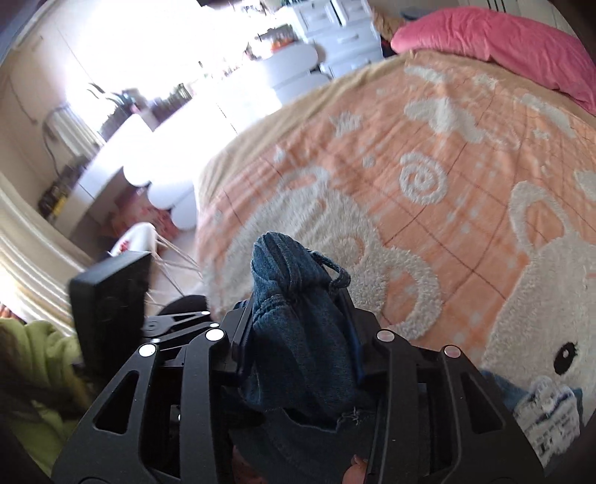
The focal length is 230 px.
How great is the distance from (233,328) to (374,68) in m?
0.65

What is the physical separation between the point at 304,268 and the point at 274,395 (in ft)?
0.21

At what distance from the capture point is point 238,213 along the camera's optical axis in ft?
1.02

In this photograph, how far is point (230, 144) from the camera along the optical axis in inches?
20.14

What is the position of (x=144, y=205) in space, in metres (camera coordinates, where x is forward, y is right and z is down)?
(1.125, -0.904, -0.190)

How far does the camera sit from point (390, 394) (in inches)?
1.97

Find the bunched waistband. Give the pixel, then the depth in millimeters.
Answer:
(294, 268), 110 millimeters

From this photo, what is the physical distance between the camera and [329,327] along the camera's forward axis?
95 millimetres

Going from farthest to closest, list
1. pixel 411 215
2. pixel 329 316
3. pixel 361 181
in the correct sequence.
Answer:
1. pixel 361 181
2. pixel 411 215
3. pixel 329 316

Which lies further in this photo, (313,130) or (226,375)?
(313,130)

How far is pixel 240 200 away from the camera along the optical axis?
32.4 centimetres

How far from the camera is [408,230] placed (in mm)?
200

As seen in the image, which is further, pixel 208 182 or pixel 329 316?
pixel 208 182

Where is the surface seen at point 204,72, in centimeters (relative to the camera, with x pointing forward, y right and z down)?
(99.8, -54.4, -96.5)

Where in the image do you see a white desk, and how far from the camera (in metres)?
(123, 149), 0.786 metres

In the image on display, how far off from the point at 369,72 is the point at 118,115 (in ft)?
3.88

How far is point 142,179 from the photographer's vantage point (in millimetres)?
938

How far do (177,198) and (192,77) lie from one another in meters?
0.73

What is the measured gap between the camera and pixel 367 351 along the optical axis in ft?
0.24
